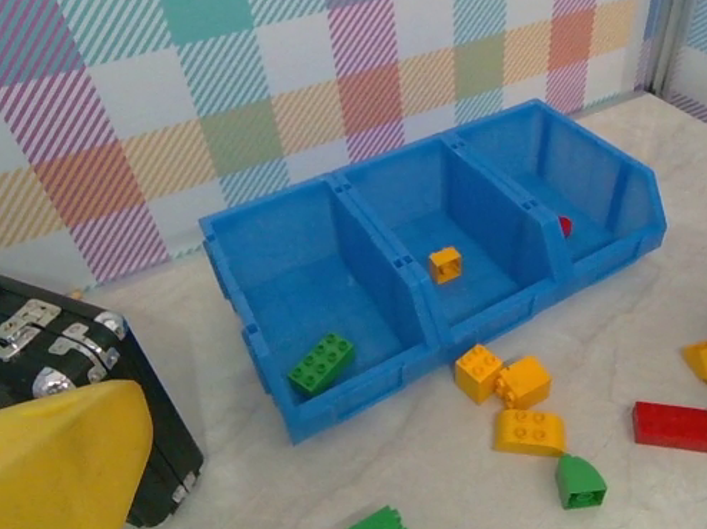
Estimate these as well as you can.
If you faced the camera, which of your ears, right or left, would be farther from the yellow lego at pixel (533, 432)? right
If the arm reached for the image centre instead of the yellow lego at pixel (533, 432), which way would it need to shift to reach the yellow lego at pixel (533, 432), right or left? right
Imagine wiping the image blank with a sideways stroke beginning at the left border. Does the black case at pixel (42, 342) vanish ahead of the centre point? yes
